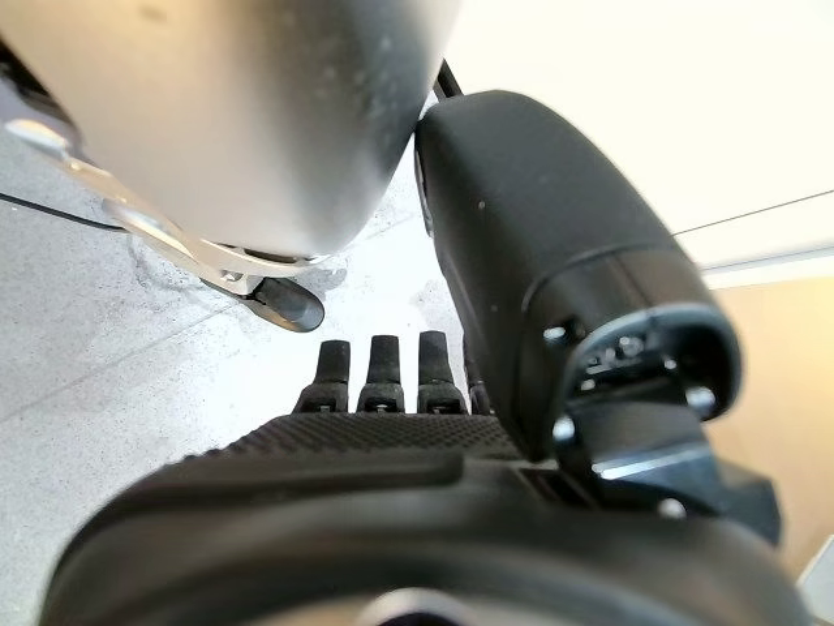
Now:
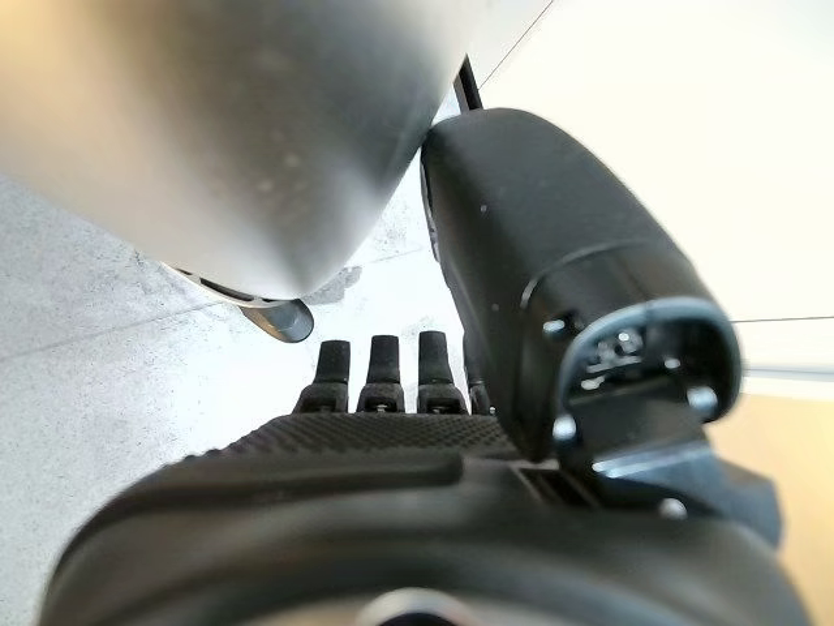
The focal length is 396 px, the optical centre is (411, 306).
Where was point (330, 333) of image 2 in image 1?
[342, 315]
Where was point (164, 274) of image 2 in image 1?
[169, 288]
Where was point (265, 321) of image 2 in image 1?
[276, 315]
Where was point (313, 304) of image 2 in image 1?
[319, 291]
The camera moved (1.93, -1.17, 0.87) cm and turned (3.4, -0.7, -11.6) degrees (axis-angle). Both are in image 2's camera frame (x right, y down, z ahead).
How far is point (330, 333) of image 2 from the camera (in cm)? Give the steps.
Match in image 1: (342, 315)
Lens distortion: small
Without the rotation = (342, 315) rotated by (-3.4, 0.7, 11.6) degrees = (344, 325)
Parallax in x = 344 - 330 = 14 px
Pixels from centre = 344 - 411 = -67 px
Depth = (focal length · move right - pixels from centre · move ahead) / parallax = (396 · 1.93 - (-67) · 0.87) / 14 = (764.28 - (-58.29)) / 14 = 822.57 / 14 = 58.8 cm
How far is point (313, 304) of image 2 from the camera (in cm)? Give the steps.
Match in image 1: (319, 291)
Lens distortion: small
Without the rotation = (319, 291) rotated by (-3.4, 0.7, 11.6) degrees = (327, 297)
Parallax in x = 327 - 313 = 14 px
Pixels from centre = 327 - 411 = -84 px
Depth = (focal length · move right - pixels from centre · move ahead) / parallax = (396 · 1.93 - (-84) · 0.87) / 14 = (764.28 - (-73.08)) / 14 = 837.36 / 14 = 59.8 cm
